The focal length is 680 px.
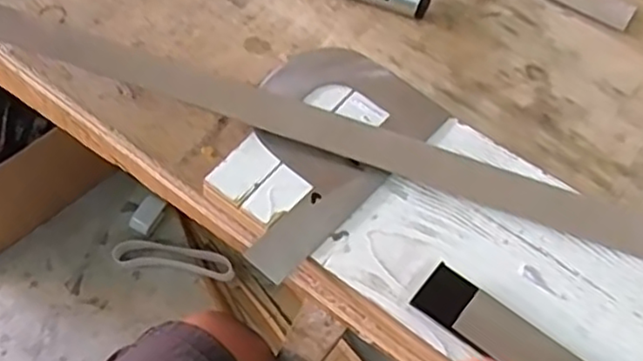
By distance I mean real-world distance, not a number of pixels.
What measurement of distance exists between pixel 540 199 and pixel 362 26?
15.8 cm

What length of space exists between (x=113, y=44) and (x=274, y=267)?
18.3 centimetres

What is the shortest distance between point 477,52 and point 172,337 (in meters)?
0.311

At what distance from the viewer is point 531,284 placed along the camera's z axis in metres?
0.349

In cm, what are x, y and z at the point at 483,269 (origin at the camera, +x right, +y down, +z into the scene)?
(7.5, 4.4, 34.6)

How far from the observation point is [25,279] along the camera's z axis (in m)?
1.073

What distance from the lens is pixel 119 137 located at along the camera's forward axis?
39.0 cm

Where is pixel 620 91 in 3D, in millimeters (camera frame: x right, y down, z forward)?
(171, -50, 448)

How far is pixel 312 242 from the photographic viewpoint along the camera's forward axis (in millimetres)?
345

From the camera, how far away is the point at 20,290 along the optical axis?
3.483 feet

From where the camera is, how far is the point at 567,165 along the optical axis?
41.4 centimetres

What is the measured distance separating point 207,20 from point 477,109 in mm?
172

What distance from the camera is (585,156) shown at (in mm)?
420

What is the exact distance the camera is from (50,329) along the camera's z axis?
1041 millimetres

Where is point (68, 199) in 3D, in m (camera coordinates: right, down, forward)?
(-0.443, 0.033, 1.130)

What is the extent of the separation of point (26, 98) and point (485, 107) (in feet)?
1.085

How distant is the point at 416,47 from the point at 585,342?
8.00 inches

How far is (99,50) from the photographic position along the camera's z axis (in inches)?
16.13
